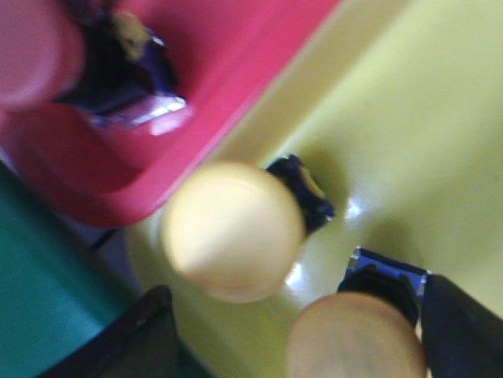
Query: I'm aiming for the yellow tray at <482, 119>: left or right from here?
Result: right
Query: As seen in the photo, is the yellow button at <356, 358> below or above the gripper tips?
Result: Below
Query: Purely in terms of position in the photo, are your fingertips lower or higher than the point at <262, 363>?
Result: Higher
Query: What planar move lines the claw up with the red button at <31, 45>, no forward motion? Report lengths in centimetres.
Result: left: 8, up: 6
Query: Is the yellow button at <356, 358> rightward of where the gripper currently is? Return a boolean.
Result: True
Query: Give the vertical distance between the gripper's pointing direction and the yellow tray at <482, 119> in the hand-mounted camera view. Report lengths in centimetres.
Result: up: 3
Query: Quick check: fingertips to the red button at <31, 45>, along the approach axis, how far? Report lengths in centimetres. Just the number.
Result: 4
